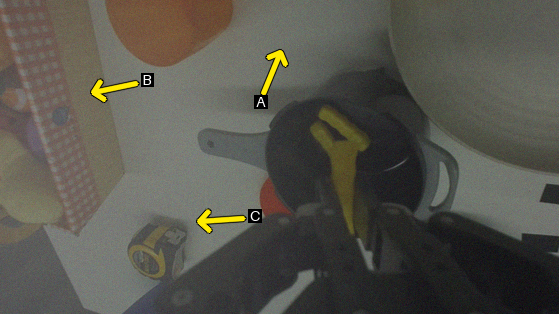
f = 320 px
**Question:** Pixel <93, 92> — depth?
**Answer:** 35.5 cm

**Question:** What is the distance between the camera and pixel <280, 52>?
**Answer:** 28.7 cm

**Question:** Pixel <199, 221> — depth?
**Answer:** 42.5 cm

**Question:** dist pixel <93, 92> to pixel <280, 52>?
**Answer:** 21.9 cm

